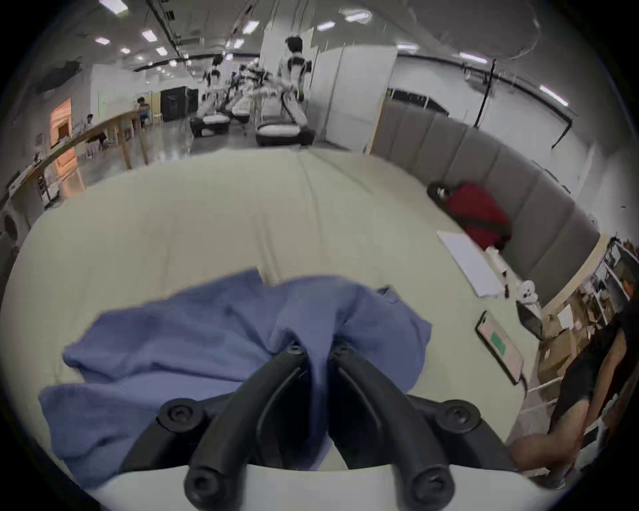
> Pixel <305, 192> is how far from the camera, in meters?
0.440 meters.
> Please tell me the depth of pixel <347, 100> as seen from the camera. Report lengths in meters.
2.122 meters.
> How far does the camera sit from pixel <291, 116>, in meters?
1.851 meters.
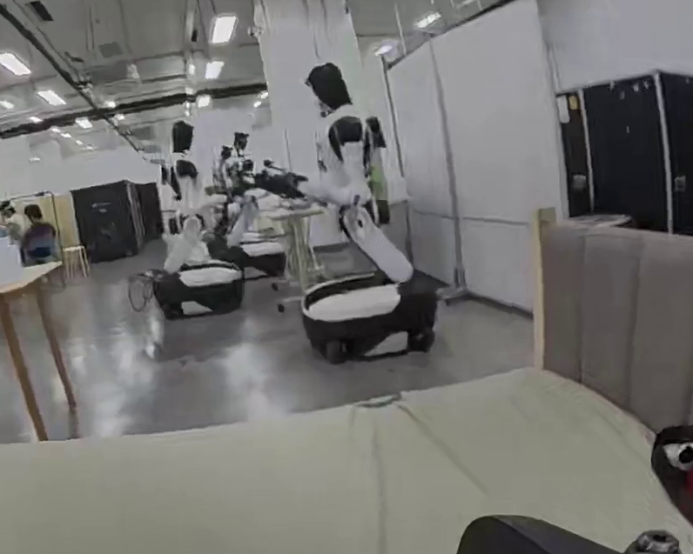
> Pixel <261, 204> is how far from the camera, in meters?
4.843 meters.
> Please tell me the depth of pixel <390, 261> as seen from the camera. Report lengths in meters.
2.626 meters.
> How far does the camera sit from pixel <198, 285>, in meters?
3.579 meters.
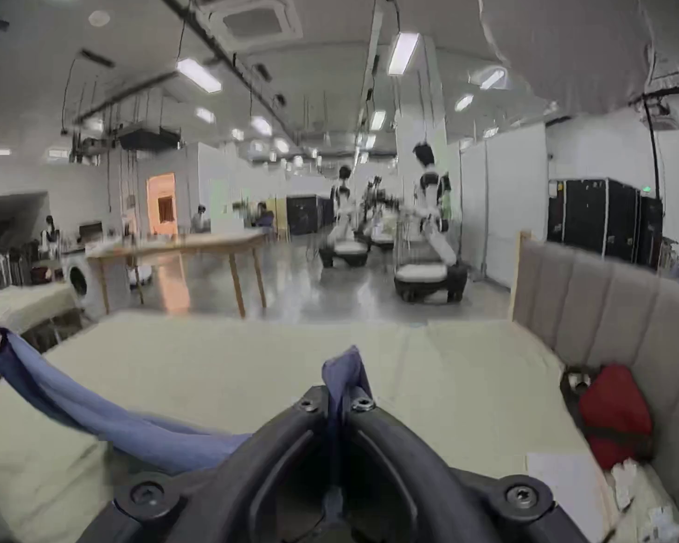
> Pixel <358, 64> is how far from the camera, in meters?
5.465 meters.
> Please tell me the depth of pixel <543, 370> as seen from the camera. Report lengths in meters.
0.577 meters.
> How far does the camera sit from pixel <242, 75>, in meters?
3.775 meters.
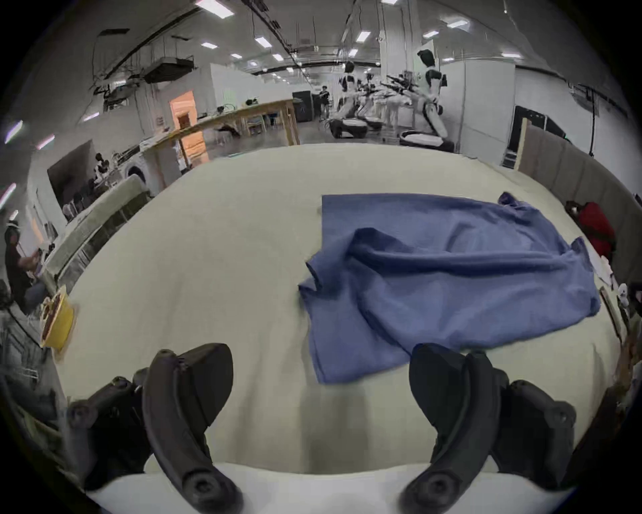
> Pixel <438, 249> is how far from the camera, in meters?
0.230 meters.
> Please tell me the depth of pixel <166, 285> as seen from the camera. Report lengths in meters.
0.232 meters.
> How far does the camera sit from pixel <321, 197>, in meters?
0.371 meters.
